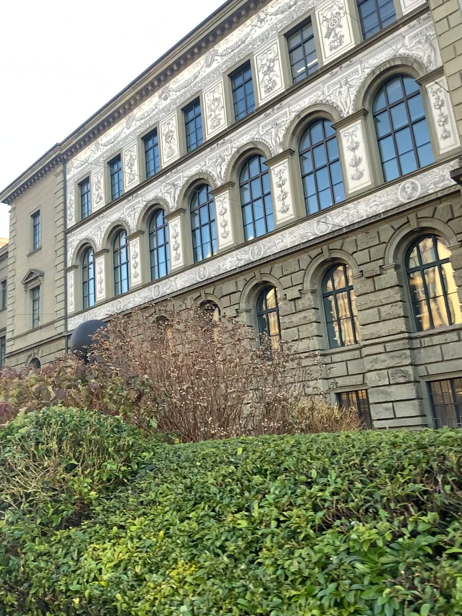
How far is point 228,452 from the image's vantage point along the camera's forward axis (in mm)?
4160

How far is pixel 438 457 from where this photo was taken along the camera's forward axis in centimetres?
304

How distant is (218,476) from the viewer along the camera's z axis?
3744 millimetres

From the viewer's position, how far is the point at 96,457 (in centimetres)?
459

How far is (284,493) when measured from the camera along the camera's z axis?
3180 mm

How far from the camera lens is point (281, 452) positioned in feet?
12.7

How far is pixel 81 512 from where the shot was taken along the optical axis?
3996 millimetres

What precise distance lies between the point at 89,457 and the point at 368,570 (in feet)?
9.64

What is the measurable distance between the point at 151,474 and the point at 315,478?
5.22 ft

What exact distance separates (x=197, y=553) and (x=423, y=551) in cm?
131

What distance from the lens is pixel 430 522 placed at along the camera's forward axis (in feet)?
8.00

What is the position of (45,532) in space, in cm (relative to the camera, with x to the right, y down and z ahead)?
(-139, 173, 386)

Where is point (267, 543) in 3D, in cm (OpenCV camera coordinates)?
(20, 129, 272)

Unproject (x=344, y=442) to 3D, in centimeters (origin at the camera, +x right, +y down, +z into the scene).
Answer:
(83, 103, 374)

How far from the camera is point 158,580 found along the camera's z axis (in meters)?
2.88
